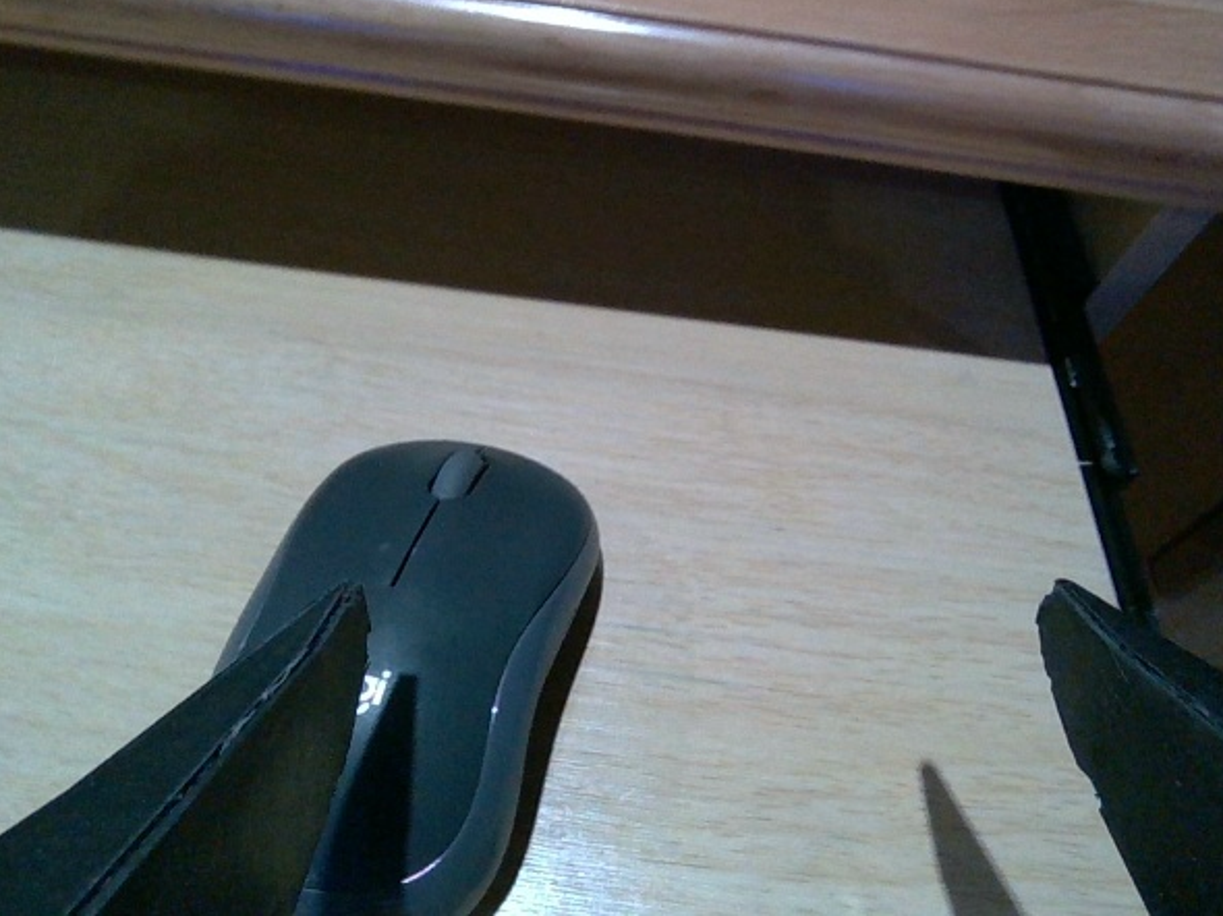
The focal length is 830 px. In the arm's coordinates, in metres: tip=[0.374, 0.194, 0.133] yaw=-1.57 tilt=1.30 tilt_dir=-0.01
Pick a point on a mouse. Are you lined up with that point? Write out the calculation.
Mouse: at (432, 647)
Spot straight below the gripper: (647, 814)
Offset right in the picture ≈ -0.037 m
Offset up in the picture ≈ 0.011 m
Picture right, in the arm's axes = (cos(yaw), sin(yaw)) = (cos(-1.57), sin(-1.57)) = (0.001, -1.000)
Picture up, in the arm's axes = (-sin(yaw), cos(yaw)) = (1.000, 0.001)
Move = offset right × picture right + offset up × picture up = -0.037 × (0.001, -1.000) + 0.011 × (1.000, 0.001) = (0.011, 0.037) m
New position = tip + move = (0.374, 0.194) + (0.011, 0.037) = (0.385, 0.231) m
Distance to move = √(0.011² + 0.037²) = 0.039 m
Lined up (within 0.02 m)? 0.039 ≥ 0.02, so no
